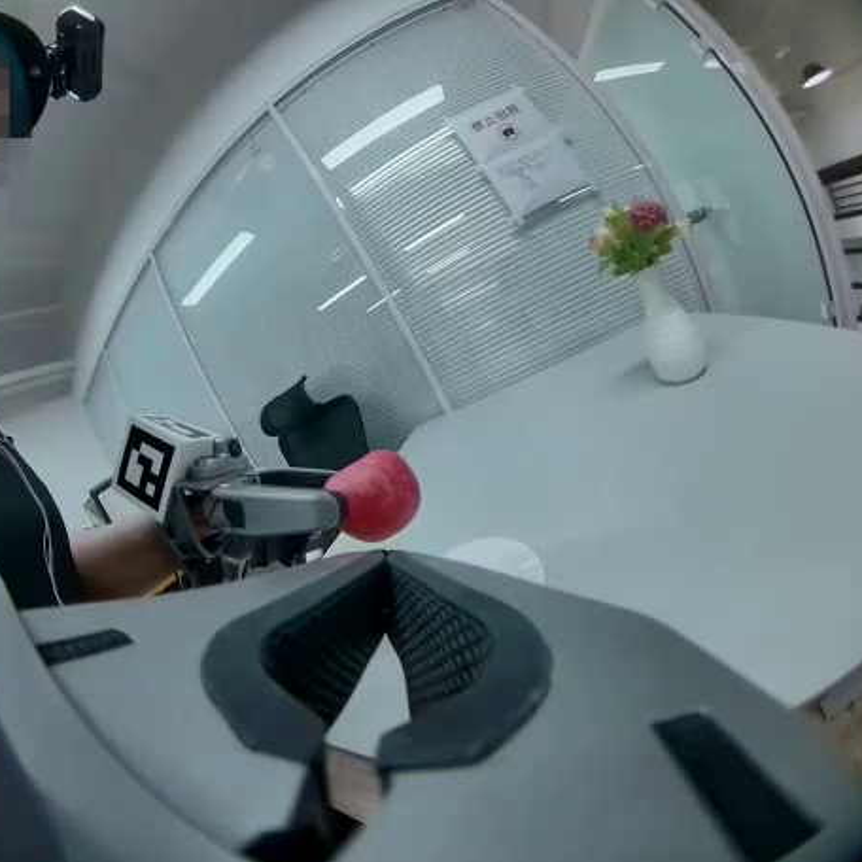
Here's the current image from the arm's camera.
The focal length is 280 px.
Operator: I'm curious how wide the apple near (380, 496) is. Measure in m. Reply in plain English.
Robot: To fit around the apple near (380, 496), the fingers should spread 0.061 metres.
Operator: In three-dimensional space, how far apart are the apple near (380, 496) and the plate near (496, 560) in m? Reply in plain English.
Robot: distance from the apple near (380, 496) to the plate near (496, 560) is roughly 0.203 metres
